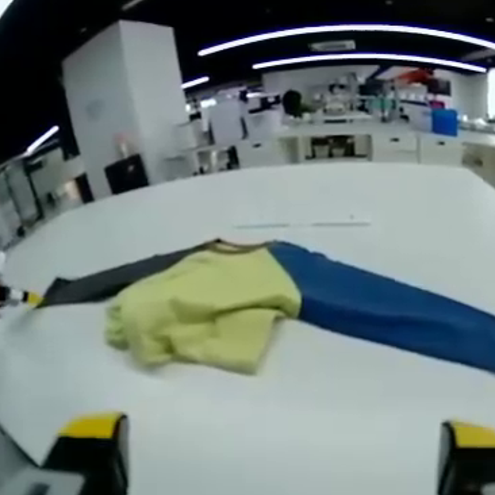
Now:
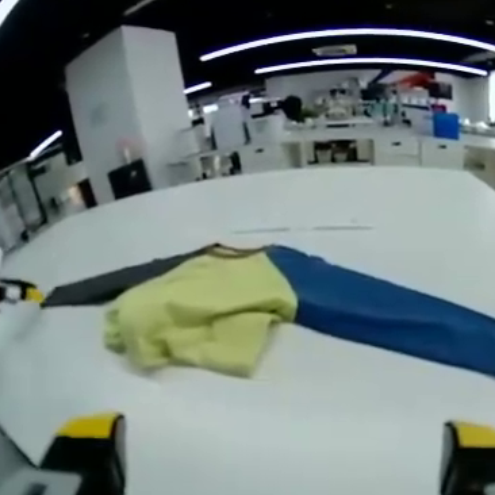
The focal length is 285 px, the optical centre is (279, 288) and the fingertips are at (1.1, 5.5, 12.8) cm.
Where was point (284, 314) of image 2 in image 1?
[288, 310]
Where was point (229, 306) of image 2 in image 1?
[232, 302]
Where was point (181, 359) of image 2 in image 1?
[185, 355]
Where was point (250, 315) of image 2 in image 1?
[254, 312]
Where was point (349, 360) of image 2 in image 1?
[352, 357]
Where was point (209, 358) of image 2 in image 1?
[213, 354]
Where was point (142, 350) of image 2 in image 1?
[145, 347]
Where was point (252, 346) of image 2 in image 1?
[255, 343]
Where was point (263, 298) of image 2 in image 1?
[266, 294]
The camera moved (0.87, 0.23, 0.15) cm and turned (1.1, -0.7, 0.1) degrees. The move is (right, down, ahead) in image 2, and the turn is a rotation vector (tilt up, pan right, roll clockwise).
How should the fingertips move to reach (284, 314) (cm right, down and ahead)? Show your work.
In image 1: (288, 310)
Lens distortion: small
Without the rotation = (288, 310) rotated by (-1.1, 0.7, -0.1) degrees = (292, 316)
Parallax in x = 292 − 284 = 8 px, too small to triangulate
Depth by eye ≈ 35.4 cm
Right of the camera = (x − centre x) × depth ÷ focal length = (284 − 279) × 35.4 ÷ 285 = 0.6 cm
Down from the camera = (y − centre y) × depth ÷ focal length = (314 − 288) × 35.4 ÷ 285 = 3.2 cm
Offset = (right, down, depth) − fingertips = (0.6, 3.2, 35.4) − (1.1, 5.5, 12.8) = (-0.5, -2.3, 22.6) cm
Between the fingers? no
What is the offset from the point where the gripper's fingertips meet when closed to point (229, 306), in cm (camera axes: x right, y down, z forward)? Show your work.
In image 1: (232, 302)
Lens distortion: small
Without the rotation = (232, 302) rotated by (-1.1, 0.7, -0.1) degrees = (236, 308)
Parallax in x = 236 − 229 = 7 px, too small to triangulate
Depth by eye ≈ 34.6 cm
Right of the camera = (x − centre x) × depth ÷ focal length = (229 − 279) × 34.6 ÷ 285 = -6.1 cm
Down from the camera = (y − centre y) × depth ÷ focal length = (306 − 288) × 34.6 ÷ 285 = 2.2 cm
Offset = (right, down, depth) − fingertips = (-6.1, 2.2, 34.6) − (1.1, 5.5, 12.8) = (-7.2, -3.3, 21.8) cm
Between the fingers? no
